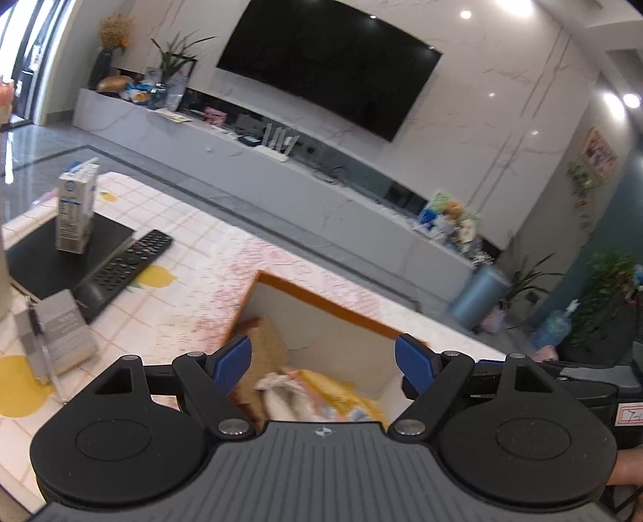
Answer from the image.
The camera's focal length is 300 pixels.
What's the z-distance of the orange-rimmed box at pixel [322, 299] from the camera?
31.1 centimeters.
How far away does the pouch at pixel [281, 392] sit from the point where this was shot?
25.2 centimeters.
Say the depth of the pack at pixel [334, 392].
27.3 centimeters.
Between pixel [340, 273] and pixel [131, 245], which is at greater depth?
Pixel [340, 273].
please estimate depth for pixel [280, 236]
158.3 centimeters.
What distance is pixel [419, 263] from the camera at?
181.8 centimeters.
Pixel [346, 355] and pixel [340, 161]: which of them is farther from the lens?
Pixel [340, 161].
